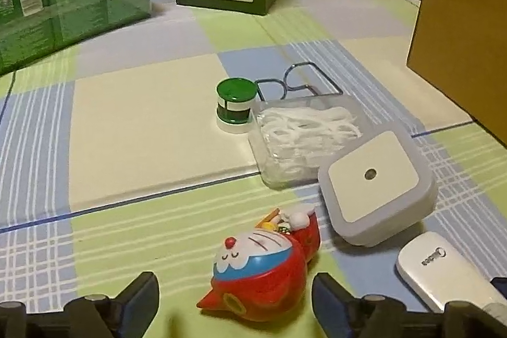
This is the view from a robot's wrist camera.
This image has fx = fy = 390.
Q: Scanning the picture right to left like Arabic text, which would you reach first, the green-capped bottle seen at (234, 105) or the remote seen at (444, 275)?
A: the remote
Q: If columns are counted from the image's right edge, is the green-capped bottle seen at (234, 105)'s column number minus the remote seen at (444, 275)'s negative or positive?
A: positive
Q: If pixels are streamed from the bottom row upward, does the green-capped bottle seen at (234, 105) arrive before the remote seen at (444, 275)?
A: no
